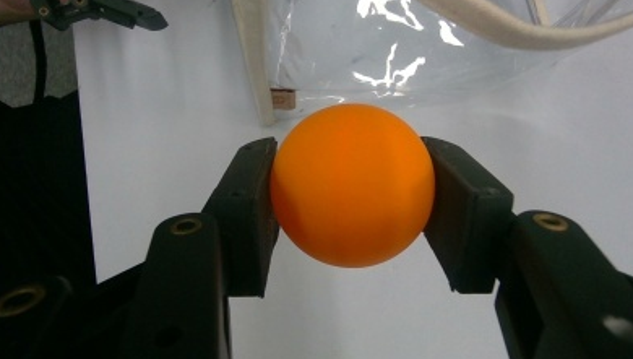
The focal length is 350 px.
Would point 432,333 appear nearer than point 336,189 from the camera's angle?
No

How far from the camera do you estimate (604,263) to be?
0.199ft

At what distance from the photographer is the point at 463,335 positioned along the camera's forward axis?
0.270 m

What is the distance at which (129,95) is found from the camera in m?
0.311

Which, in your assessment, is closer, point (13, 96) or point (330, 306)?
point (330, 306)

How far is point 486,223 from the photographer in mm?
77

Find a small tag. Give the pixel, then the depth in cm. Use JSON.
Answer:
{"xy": [283, 98], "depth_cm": 25.2}

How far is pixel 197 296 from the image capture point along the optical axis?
0.057 meters

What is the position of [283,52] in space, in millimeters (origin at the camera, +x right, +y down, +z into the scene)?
(-29, -110, 303)

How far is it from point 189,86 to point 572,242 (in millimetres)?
303

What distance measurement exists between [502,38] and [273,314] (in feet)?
0.840

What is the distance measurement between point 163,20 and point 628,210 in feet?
1.216

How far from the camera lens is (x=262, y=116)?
27.7cm

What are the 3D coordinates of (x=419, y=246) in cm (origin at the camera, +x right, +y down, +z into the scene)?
(8.2, 5.3, 27.9)

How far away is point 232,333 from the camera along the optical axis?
0.285m

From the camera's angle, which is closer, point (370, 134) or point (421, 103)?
point (370, 134)

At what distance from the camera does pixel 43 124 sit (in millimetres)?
435

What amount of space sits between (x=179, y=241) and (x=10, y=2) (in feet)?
1.090
